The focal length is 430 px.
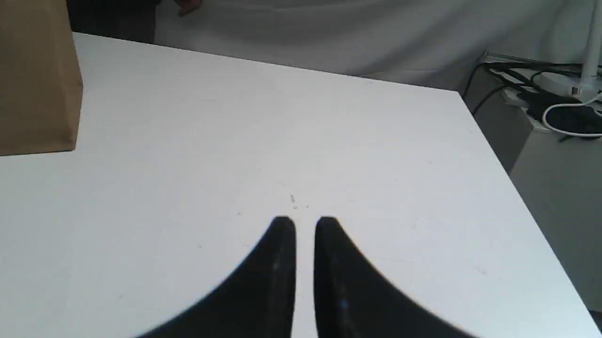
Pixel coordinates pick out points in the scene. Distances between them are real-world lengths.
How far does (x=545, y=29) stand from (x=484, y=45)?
6.88 inches

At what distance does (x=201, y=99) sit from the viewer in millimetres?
530

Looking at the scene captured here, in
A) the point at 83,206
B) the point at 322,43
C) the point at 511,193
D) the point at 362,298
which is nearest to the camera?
the point at 362,298

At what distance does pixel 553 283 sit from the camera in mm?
367

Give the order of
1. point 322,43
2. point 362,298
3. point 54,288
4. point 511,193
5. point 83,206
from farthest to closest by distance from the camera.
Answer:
point 322,43 > point 511,193 > point 83,206 > point 54,288 > point 362,298

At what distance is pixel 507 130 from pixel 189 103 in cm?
82.3

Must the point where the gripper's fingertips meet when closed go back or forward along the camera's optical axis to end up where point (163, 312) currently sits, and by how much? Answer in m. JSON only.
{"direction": "forward", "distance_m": 0.169}

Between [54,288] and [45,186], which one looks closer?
[54,288]

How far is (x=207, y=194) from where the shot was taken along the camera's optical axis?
391 mm

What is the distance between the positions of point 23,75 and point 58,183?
3.70 inches

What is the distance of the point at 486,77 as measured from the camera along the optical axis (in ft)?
3.899

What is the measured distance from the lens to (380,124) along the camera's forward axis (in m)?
0.549

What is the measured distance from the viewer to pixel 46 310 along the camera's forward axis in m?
0.278

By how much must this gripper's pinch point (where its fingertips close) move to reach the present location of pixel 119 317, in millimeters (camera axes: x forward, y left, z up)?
(160, 122, -84)

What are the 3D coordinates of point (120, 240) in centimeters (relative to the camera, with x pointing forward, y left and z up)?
(33.3, 14.4, -7.5)

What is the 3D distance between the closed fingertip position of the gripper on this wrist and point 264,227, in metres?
0.254

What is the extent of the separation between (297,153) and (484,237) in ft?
0.666

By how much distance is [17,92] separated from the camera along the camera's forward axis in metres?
0.359

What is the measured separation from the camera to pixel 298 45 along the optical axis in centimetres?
116.9

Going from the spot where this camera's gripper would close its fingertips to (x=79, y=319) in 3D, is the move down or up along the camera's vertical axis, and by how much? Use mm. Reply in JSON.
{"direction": "down", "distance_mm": 84}

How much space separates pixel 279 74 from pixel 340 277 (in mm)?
557

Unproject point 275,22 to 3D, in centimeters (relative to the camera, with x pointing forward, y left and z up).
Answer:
(112.1, 8.0, 31.7)

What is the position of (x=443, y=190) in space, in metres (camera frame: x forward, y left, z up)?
(0.453, -0.145, -0.050)

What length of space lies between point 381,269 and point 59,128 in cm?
31.2

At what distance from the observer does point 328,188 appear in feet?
1.397

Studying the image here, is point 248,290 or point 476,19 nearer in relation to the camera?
point 248,290

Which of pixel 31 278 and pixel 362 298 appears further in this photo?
pixel 31 278
